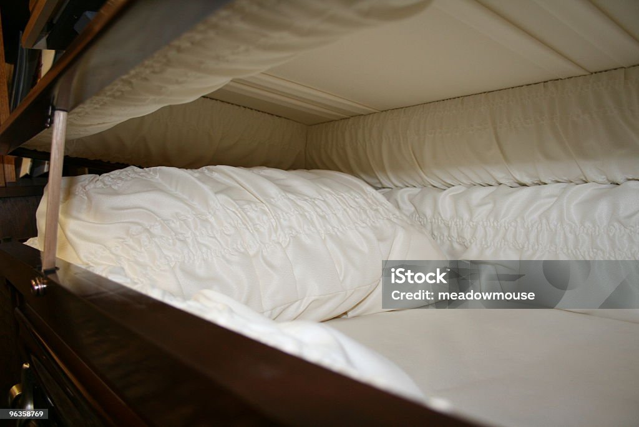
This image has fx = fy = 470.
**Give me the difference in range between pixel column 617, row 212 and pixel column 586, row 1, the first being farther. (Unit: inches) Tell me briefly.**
Looks like 6.5 in.

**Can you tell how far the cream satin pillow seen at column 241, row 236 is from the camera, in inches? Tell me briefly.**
I'd estimate 21.7 in.

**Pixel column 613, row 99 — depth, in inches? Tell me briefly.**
Its depth is about 24.4 in.

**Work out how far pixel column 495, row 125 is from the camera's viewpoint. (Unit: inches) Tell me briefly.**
Estimated at 28.4 in.

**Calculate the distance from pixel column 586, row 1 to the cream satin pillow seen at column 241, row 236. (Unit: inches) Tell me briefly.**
About 16.9 in, straight-line.

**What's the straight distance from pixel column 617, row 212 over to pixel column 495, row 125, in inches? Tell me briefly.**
Approximately 8.1 in.

